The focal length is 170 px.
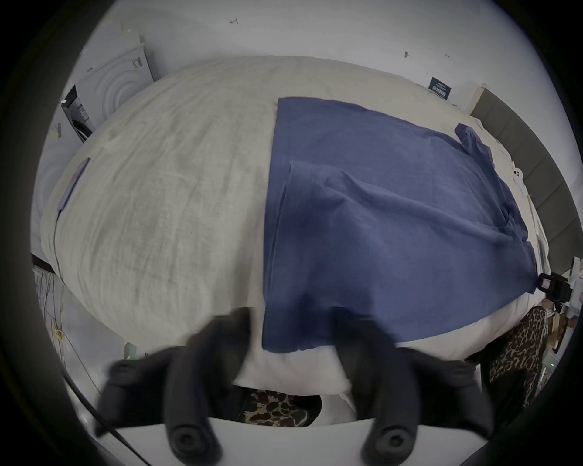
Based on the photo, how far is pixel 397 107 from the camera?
0.28 meters

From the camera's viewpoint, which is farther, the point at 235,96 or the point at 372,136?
the point at 235,96

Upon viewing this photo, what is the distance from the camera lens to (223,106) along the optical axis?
22.9cm

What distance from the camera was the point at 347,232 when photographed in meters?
0.14

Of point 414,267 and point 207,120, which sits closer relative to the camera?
point 414,267

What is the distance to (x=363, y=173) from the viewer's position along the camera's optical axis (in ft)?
0.57

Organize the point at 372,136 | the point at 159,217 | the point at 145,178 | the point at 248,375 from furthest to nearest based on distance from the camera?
the point at 372,136 > the point at 145,178 > the point at 159,217 > the point at 248,375

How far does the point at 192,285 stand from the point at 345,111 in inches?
12.50

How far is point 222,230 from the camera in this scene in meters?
0.14

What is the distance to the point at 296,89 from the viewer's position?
10.28 inches

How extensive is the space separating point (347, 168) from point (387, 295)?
13.7 centimetres

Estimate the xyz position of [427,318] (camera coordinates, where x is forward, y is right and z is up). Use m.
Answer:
(0.138, 0.153, -0.096)

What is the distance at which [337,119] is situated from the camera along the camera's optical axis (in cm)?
21.6

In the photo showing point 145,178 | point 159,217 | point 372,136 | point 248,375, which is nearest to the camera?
point 248,375

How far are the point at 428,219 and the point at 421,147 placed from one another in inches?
6.08

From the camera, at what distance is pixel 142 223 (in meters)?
0.14

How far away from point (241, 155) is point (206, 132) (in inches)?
3.42

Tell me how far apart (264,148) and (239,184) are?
0.06 meters

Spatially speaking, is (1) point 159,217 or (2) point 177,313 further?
(1) point 159,217

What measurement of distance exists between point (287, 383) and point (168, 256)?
0.482ft

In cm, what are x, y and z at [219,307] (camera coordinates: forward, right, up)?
(11.6, -5.5, -5.6)

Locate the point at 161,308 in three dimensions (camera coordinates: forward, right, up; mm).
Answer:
(109, -111, -63)

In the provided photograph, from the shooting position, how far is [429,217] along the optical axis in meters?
0.16
